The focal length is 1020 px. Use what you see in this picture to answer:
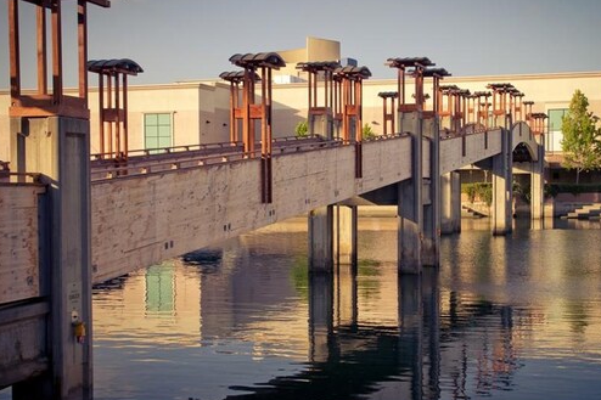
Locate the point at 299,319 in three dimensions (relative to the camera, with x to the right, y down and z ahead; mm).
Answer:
(-22, 4396, 37611)

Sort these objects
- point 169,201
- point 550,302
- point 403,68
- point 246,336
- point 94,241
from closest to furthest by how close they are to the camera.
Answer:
point 94,241, point 169,201, point 246,336, point 550,302, point 403,68

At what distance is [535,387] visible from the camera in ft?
83.4

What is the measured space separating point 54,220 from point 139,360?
1020 cm

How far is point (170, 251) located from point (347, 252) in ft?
86.2

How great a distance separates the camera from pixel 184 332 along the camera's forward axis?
34296 mm

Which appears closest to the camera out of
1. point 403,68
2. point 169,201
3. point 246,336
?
point 169,201

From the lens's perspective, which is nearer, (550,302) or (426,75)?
(550,302)

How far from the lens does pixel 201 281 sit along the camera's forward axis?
157 feet

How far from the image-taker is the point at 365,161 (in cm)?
4377

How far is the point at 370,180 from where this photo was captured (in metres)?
44.4

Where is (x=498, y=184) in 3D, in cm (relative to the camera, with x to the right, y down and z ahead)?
(1504, -120, 7730)

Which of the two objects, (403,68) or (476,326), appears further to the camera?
(403,68)

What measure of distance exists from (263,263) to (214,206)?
26324 millimetres

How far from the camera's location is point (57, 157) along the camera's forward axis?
65.5 ft

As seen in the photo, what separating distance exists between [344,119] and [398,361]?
17.0m

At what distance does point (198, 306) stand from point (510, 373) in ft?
52.5

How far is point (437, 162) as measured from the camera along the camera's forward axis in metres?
52.5

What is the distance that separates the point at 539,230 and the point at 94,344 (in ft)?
170

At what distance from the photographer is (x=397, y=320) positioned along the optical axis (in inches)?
1458

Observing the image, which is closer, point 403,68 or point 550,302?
point 550,302

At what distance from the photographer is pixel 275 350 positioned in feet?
103

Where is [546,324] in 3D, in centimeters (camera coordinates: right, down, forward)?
(847, 427, 3488)
